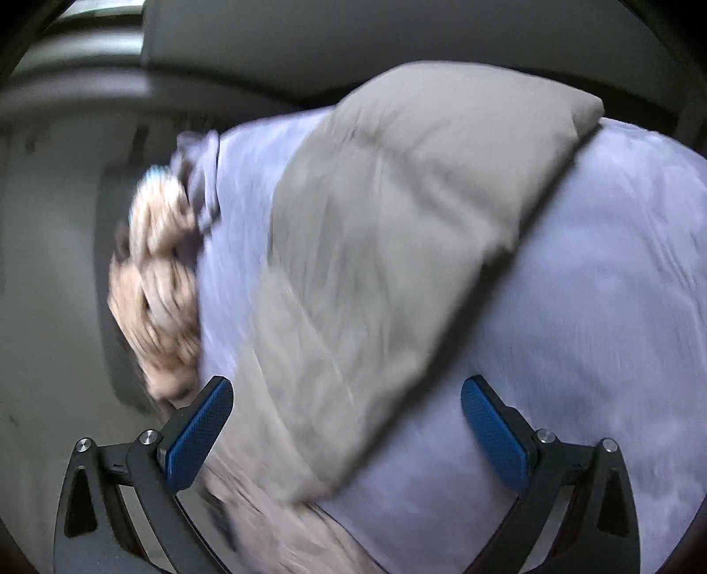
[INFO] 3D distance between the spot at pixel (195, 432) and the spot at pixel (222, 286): 0.26 m
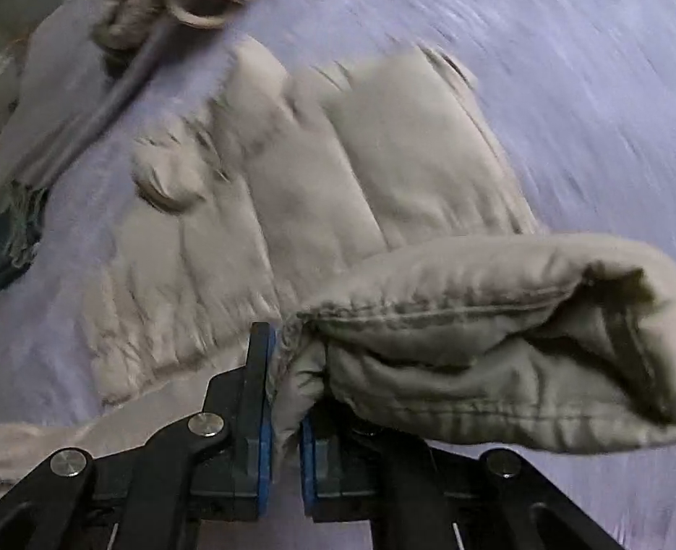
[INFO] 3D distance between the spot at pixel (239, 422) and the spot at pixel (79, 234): 0.70 m
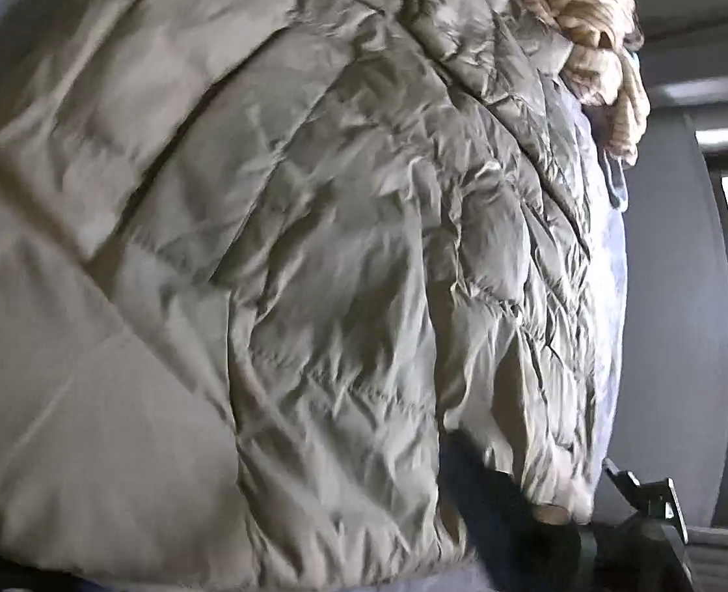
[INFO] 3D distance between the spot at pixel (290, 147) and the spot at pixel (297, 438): 0.11 m
